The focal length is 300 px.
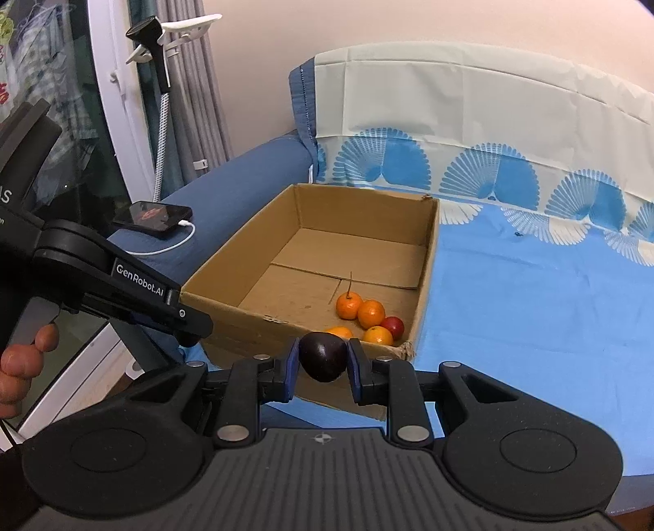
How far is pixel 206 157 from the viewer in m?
1.04

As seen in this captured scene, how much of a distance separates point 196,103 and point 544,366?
1223 millimetres

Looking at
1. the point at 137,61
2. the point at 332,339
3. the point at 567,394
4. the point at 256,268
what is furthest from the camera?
the point at 137,61

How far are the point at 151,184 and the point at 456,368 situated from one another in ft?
4.24

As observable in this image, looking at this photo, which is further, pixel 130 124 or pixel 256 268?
pixel 130 124

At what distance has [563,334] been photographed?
370 mm

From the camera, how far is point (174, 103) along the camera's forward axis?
30.19 inches

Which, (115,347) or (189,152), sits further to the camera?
(115,347)

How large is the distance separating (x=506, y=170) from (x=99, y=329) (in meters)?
1.49

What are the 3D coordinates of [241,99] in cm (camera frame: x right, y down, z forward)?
(-31.6, -66.9, 101.6)

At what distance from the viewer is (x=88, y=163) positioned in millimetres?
1105

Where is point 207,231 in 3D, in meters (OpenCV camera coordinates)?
(-0.195, -0.070, 0.483)

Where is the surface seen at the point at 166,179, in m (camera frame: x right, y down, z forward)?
(-0.537, -0.319, 0.912)

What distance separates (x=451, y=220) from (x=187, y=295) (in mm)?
576

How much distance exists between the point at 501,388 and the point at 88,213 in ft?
5.59

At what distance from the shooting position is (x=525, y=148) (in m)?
0.59

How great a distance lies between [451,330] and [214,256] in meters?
0.36

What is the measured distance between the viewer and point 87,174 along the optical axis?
1.12 meters

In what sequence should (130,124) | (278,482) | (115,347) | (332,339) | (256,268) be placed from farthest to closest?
(115,347) → (130,124) → (256,268) → (332,339) → (278,482)

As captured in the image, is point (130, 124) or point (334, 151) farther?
point (130, 124)

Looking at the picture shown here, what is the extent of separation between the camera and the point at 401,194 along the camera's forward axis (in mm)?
519

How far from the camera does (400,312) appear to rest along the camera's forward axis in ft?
1.41

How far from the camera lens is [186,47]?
2.566 feet
